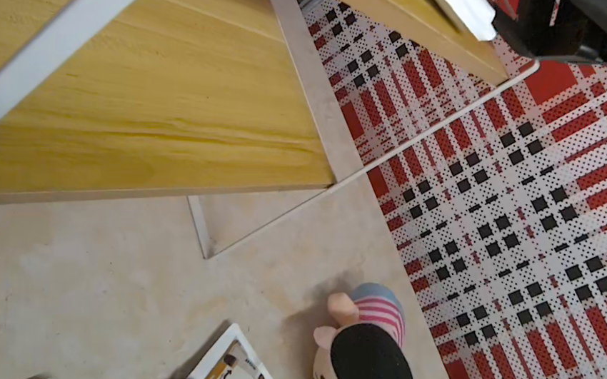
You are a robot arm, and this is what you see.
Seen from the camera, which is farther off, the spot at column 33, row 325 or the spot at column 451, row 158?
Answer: The spot at column 451, row 158.
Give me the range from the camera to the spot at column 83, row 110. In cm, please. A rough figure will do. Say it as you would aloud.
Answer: Twenty-eight centimetres.
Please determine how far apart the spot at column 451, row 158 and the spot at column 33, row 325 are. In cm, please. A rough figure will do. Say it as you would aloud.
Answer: Sixty-one centimetres.
